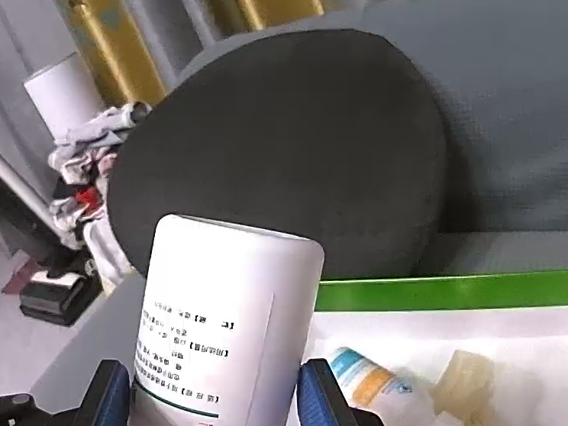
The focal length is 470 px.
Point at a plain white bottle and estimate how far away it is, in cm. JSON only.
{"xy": [231, 294], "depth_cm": 9.7}
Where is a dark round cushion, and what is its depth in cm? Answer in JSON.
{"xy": [316, 135], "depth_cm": 40.8}
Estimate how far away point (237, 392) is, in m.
0.096
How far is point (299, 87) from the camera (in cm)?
44.0
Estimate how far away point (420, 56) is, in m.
0.459
